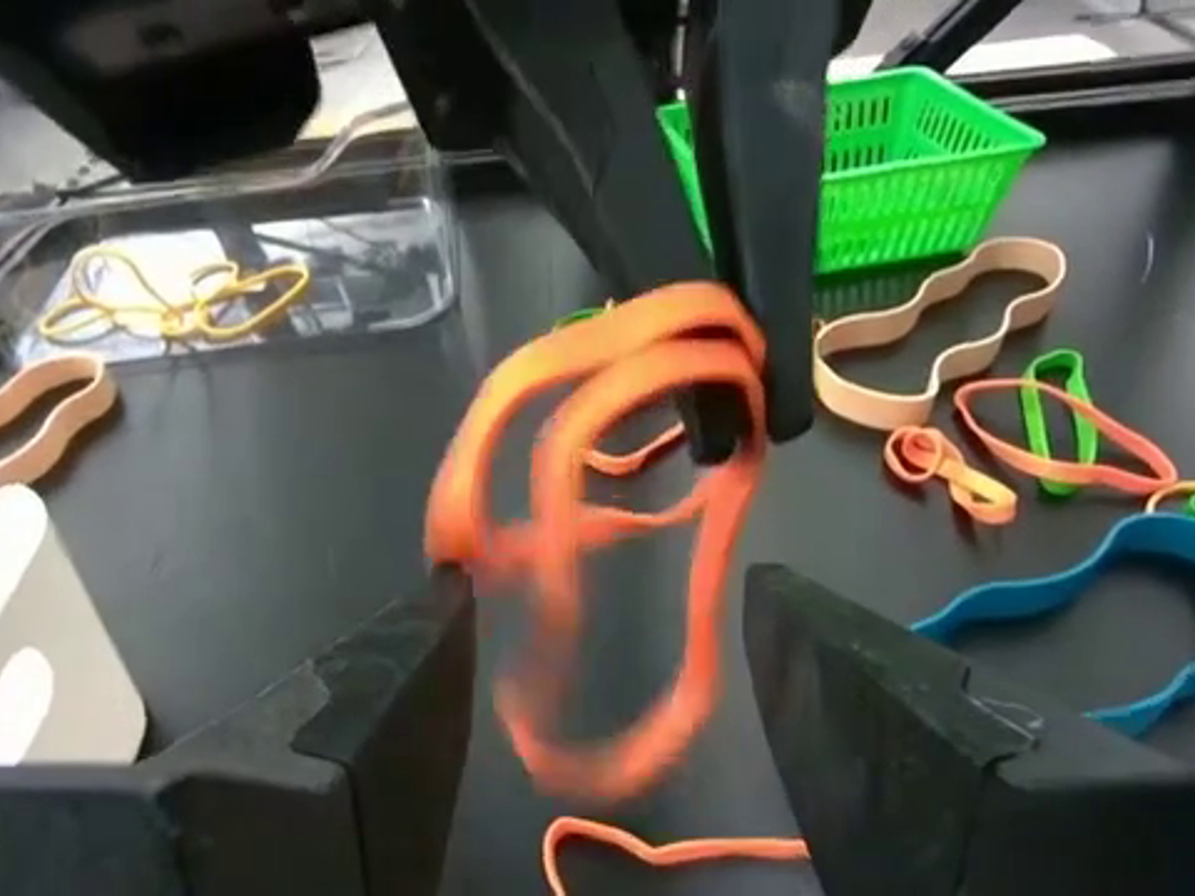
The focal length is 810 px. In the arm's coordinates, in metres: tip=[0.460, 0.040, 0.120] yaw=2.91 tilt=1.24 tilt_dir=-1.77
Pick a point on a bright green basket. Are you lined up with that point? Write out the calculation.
Bright green basket: at (895, 165)
Spot straight below the gripper: (614, 596)
Error right in the picture: about 0.141 m
Error up in the picture: about 0.279 m
Picture right, in the arm's axes = (cos(yaw), sin(yaw)) = (cos(2.91), sin(2.91)) = (-0.973, 0.230)
Picture up, in the arm's axes = (-sin(yaw), cos(yaw)) = (-0.230, -0.973)
Move = error right * picture right + error up * picture up = 0.141 * (-0.973, 0.230) + 0.279 * (-0.230, -0.973) = (-0.201, -0.239) m
New position = tip + move = (0.460, 0.040) + (-0.201, -0.239) = (0.259, -0.199) m
Distance to move = sqrt((-0.201)^2 + (-0.239)^2) = 0.312 m
Lined up (within 0.02 m)? 0.312 >= 0.02, so no
